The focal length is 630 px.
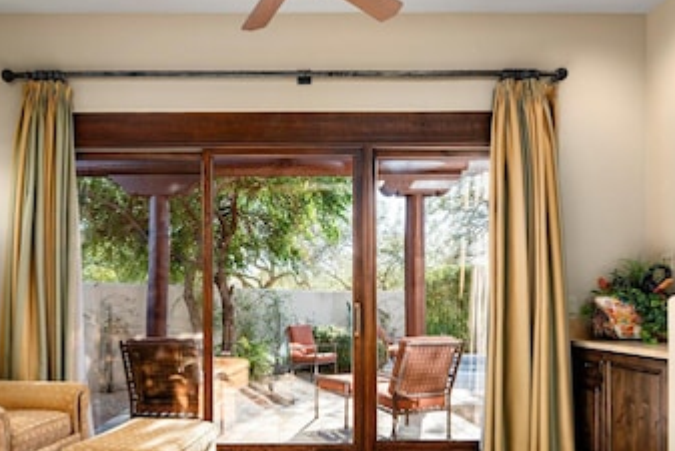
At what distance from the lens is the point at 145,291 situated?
15.1 ft

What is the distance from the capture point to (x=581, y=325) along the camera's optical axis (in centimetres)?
473

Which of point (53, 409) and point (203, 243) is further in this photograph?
point (203, 243)

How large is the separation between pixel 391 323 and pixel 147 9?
2.91 metres

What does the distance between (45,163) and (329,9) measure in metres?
2.32

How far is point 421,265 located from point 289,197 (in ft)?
3.68

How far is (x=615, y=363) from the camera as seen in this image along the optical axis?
13.5 feet

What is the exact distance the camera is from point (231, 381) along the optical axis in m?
4.58

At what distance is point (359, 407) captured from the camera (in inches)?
181

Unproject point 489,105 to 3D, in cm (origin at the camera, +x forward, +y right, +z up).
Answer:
(489, 110, 86)

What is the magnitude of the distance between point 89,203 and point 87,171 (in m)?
0.24

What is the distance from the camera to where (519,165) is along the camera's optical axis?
4.69m

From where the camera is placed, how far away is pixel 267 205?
15.6ft

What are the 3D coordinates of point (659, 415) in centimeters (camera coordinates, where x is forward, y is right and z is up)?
(363, 181, -109)

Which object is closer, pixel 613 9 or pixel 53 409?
pixel 53 409

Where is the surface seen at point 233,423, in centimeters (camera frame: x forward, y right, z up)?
(454, -79, -150)

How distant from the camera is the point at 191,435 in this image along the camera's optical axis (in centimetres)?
329

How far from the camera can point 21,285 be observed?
4.24 m

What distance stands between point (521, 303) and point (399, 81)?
1844 millimetres

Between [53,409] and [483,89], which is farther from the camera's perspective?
[483,89]

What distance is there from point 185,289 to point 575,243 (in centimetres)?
292
